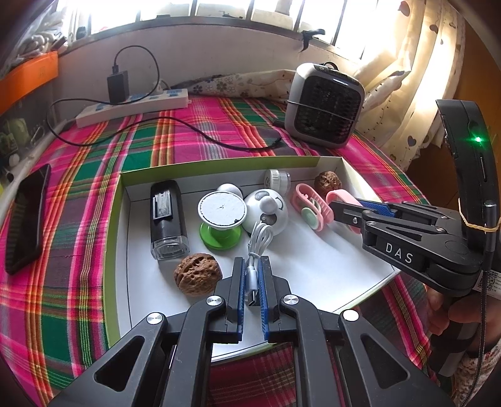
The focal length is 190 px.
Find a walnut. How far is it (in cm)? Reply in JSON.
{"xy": [197, 274], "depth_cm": 10.6}
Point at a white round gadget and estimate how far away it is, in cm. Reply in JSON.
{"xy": [277, 180], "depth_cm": 17.1}
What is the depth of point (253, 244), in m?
0.138
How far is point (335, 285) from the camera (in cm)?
13.9
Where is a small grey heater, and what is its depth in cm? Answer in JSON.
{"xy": [326, 99], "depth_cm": 23.5}
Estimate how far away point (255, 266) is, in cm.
12.2
